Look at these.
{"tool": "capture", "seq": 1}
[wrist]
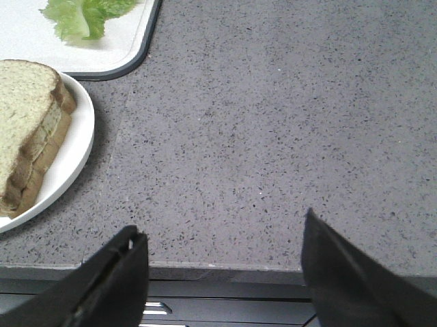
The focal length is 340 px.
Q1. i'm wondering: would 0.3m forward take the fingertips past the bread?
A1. yes

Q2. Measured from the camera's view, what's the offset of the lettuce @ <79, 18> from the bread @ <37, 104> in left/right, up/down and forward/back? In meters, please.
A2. right 0.002m, up 0.107m, forward 0.084m

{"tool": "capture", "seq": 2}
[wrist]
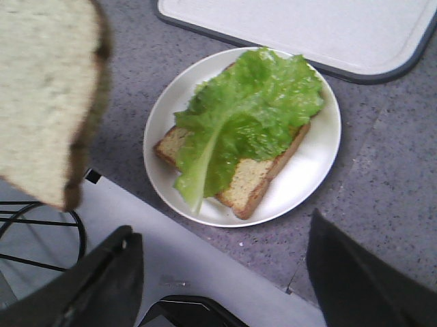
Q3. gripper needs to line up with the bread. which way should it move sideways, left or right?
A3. left

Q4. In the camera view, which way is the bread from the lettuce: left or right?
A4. left

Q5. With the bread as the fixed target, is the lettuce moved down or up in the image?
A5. up

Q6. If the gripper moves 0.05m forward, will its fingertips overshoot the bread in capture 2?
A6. no

